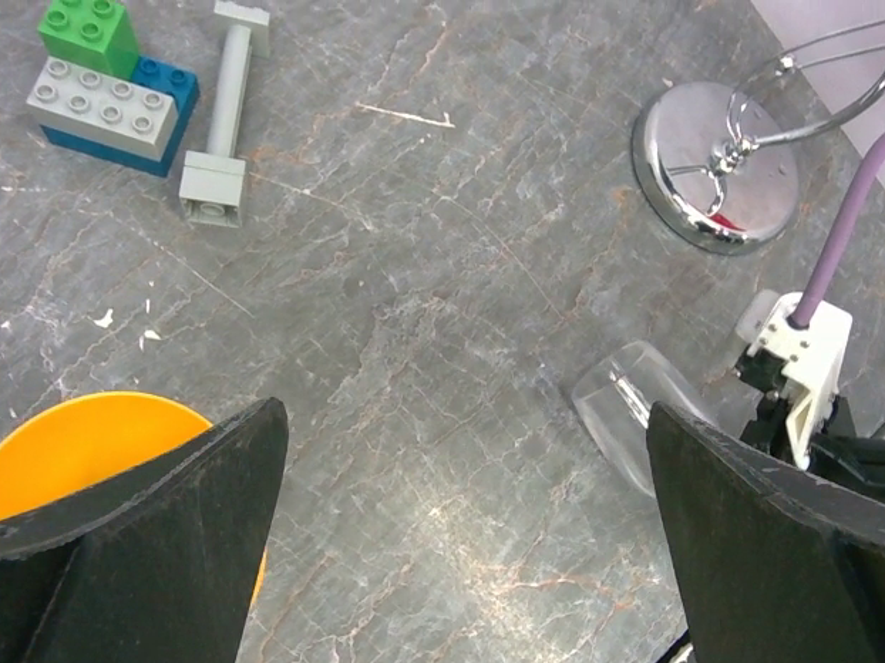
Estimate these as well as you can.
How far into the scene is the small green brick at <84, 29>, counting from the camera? 31.5 cm.
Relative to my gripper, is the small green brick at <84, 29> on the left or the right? Left.
